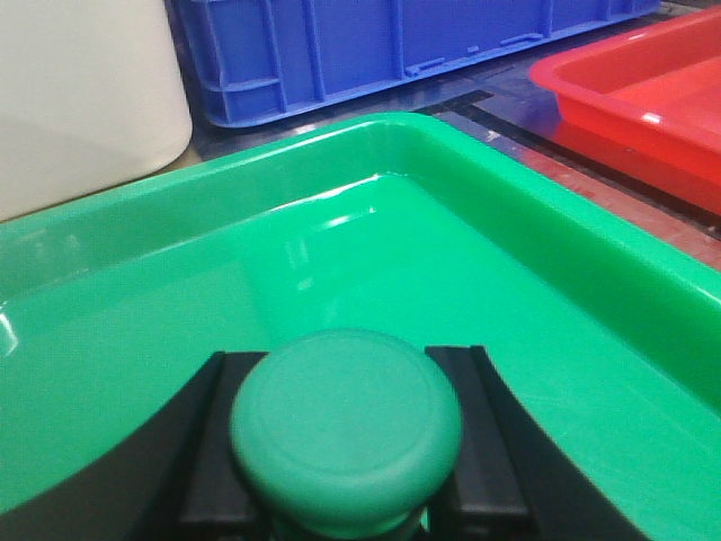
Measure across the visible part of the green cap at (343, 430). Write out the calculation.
True span ≈ 3.5 cm
Opposite edges: (268, 501), (425, 354)
Span in pixels = √((425 - 268)² + (501 - 354)²) = 215 px
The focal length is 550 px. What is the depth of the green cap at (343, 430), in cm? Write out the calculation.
Depth = focal length · true span / span in pixels = 550 · 3.5 / 215 = 9.0 cm
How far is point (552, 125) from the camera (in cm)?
34.5
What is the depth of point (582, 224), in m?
0.211
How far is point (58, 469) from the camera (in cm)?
18.4
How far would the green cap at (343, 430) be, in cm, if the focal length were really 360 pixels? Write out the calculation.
Depth = focal length · true span / span in pixels = 360 · 3.5 / 215 = 5.9 cm
